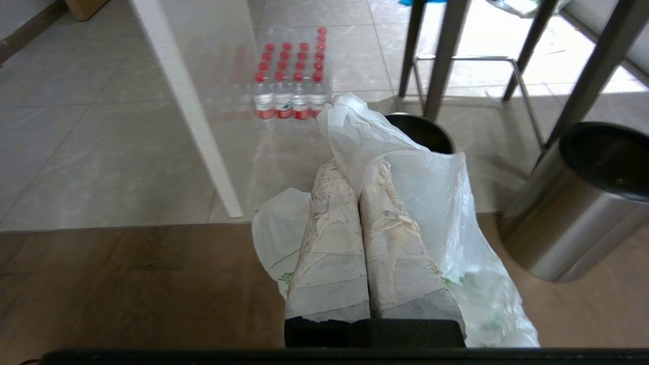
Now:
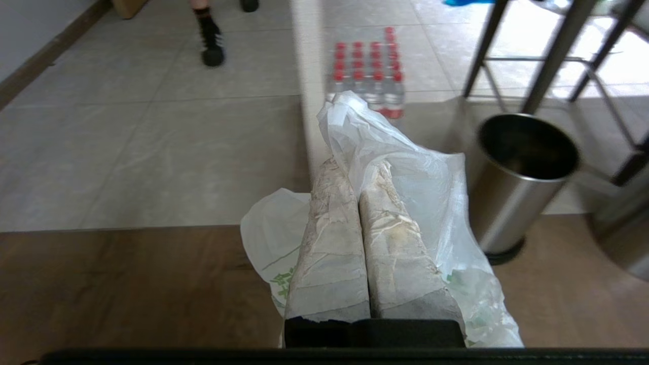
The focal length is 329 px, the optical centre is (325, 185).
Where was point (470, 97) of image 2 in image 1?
[406, 97]
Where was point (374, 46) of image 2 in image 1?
[302, 47]
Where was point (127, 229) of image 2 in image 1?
[42, 231]
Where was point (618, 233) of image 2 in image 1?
[516, 232]
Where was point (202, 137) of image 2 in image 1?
[134, 139]
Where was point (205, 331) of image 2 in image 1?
[99, 331]
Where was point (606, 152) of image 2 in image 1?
[528, 151]
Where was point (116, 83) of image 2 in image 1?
[60, 85]
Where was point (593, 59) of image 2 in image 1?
[518, 58]
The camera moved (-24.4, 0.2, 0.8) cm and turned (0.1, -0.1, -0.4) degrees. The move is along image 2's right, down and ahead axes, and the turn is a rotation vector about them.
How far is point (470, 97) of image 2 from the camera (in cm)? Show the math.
Match in image 1: (406, 97)
Lens distortion: small
Corrected for the turn = (406, 97) rotated by (-0.1, 0.1, 0.4) degrees = (407, 98)
Disparity in x = 407 − 470 = -63 px
Pixels from centre = 407 − 325 = 82 px
Depth = (focal length × move right − pixels from centre × move ahead) / disparity = (329 × (-24.4) − 82 × 0.8) / (-63) = (-8027.6 − 65.6) / (-63) = -8093.2 / (-63) = 128.5 cm
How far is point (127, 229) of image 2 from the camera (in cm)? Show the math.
Match in image 1: (42, 231)
Lens distortion: small
Corrected for the turn = (42, 231) rotated by (-0.1, 0.1, 0.4) degrees = (43, 230)
Disparity in x = 43 − 127 = -84 px
Pixels from centre = 43 − 325 = -282 px
Depth = (focal length × move right − pixels from centre × move ahead) / disparity = (329 × (-24.4) − (-282) × 0.8) / (-84) = (-8027.6 − (-225.6)) / (-84) = -7802 / (-84) = 92.9 cm
